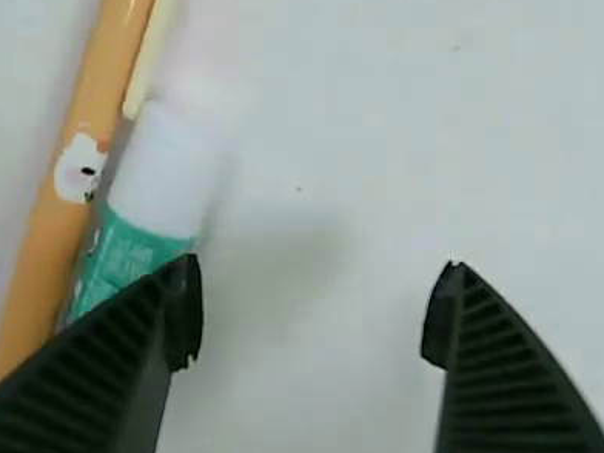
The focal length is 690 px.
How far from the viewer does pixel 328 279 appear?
152 millimetres

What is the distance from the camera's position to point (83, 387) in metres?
0.095

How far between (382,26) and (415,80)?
12 millimetres

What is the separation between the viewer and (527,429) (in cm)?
9.3

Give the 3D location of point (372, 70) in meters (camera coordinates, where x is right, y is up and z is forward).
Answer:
(0.014, 0.031, 0.138)

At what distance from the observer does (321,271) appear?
0.151 metres

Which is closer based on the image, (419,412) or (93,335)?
(93,335)

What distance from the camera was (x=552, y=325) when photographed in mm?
155

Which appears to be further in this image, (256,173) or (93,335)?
(256,173)

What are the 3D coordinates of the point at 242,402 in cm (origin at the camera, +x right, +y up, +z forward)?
(-1.4, -4.1, 16.1)

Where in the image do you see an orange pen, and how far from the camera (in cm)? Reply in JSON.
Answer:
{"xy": [108, 108], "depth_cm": 13.2}

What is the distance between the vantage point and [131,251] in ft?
0.438

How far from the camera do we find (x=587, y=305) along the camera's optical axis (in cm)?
15.4

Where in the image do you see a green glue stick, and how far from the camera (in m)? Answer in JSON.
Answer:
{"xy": [154, 193], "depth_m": 0.135}

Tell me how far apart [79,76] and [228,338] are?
0.065m

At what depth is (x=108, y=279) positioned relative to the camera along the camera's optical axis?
0.441ft

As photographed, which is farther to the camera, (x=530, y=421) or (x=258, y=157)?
(x=258, y=157)

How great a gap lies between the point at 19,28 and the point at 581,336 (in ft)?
0.441
